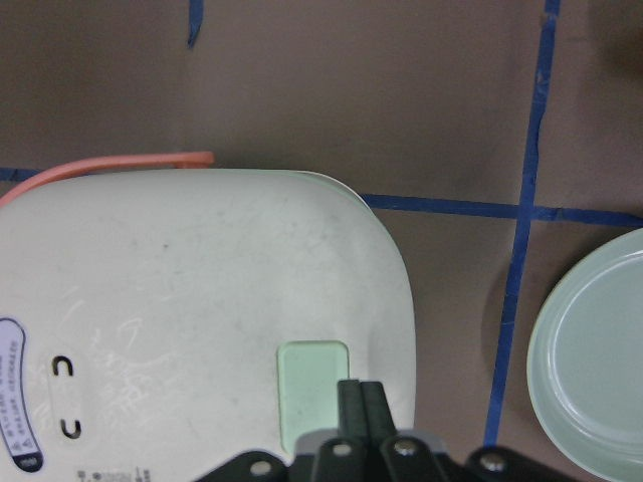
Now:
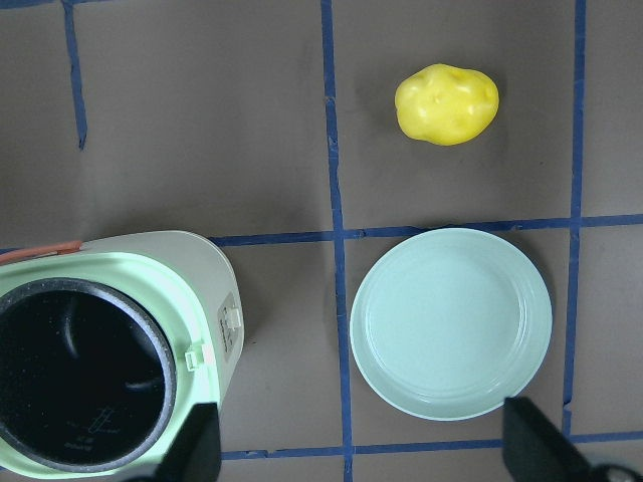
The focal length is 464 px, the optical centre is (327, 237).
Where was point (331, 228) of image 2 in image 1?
[516, 201]
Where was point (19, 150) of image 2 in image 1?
[106, 37]
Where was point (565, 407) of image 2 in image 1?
out of view
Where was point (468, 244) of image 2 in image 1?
out of view
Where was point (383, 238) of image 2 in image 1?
[587, 225]
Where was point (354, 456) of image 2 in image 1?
out of view
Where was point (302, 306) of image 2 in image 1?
[456, 304]
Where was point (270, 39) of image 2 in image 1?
out of view
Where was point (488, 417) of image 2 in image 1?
out of view
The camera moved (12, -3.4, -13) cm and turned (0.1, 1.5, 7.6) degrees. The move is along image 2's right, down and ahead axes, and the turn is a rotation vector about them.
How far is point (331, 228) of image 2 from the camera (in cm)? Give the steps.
Same point in image 1: (516, 201)
Lens distortion: small
Corrected for the turn = (516, 201) rotated by (-0.1, -1.5, -7.6) degrees = (496, 179)
Parallax in x = 496 − 331 = 165 px
Pixels from centre = 496 − 327 = 169 px
Depth = (focal length × move right − pixels from centre × move ahead) / parallax = (464 × 12 − 169 × (-13)) / 165 = (5568 − (-2197)) / 165 = 7765 / 165 = 47.1 cm
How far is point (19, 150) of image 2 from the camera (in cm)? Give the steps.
Same point in image 1: (106, 37)
Lens distortion: small
Corrected for the turn = (106, 37) rotated by (-0.1, -1.5, -7.6) degrees = (66, 67)
Parallax in y = 67 − 150 = -83 px
Pixels from centre = 67 − 237 = -170 px
Depth = (focal length × move down − pixels from centre × move ahead) / parallax = (464 × (-3.4) − (-170) × (-13)) / (-83) = (-1577.6 − 2210) / (-83) = -3787.6 / (-83) = 45.6 cm
